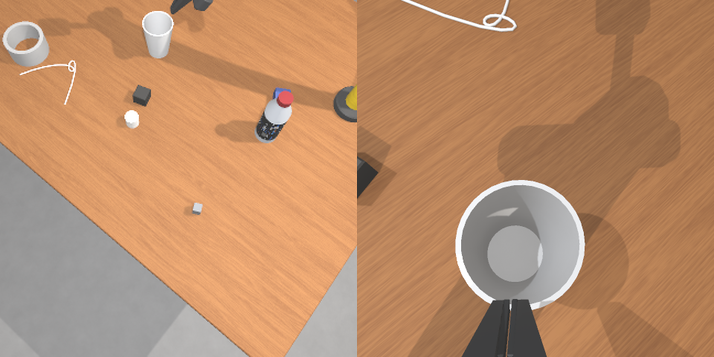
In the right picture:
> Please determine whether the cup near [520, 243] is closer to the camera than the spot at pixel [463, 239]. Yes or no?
no
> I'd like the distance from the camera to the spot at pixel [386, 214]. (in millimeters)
284
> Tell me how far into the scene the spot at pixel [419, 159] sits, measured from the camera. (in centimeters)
29.8
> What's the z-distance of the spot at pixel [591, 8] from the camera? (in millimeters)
357
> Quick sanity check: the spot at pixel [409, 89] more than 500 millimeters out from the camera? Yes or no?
no
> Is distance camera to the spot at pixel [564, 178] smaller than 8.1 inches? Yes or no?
no
